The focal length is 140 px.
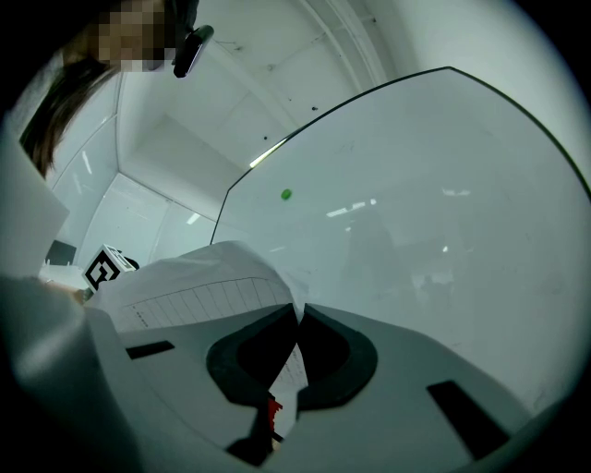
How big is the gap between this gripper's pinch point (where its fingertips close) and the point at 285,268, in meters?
0.165

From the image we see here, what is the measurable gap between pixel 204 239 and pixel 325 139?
2837 mm

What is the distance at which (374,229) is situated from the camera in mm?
185

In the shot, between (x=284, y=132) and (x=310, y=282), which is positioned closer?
(x=310, y=282)

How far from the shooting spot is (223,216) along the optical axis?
0.689m

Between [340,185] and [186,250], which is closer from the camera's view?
[340,185]

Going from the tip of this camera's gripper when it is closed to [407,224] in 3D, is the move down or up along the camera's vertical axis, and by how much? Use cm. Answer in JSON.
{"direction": "up", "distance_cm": 6.7}

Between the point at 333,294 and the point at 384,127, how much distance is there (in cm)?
34.5

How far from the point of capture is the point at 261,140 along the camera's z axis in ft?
7.835

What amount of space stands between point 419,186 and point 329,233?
15.9cm

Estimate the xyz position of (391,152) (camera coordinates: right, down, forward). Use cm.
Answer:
(16.9, -14.8, 20.2)

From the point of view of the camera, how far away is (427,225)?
0.454 feet

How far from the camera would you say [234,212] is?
0.593m

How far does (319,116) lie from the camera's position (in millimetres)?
425

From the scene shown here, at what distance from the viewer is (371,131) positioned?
0.811 ft

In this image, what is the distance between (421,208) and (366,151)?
16.2 cm

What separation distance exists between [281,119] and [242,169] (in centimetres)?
165.4

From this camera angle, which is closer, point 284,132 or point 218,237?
point 218,237

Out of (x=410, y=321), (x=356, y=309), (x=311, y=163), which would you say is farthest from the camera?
(x=311, y=163)

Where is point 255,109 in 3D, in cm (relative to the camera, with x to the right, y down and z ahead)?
(-68.6, -205.8, 178.5)

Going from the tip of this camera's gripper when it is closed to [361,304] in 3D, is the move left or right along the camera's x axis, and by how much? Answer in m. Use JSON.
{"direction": "right", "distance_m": 0.091}

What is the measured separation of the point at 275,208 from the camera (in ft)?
1.222

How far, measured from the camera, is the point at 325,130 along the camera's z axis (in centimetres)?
36.3

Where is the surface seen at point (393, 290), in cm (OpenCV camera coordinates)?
(11.7, 6.8, 14.3)

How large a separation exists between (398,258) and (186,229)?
2976mm

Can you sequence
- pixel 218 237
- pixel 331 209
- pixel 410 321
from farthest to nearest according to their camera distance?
pixel 218 237 → pixel 331 209 → pixel 410 321

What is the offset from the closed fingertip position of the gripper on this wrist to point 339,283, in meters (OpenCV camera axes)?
(0.068, 0.017, 0.086)
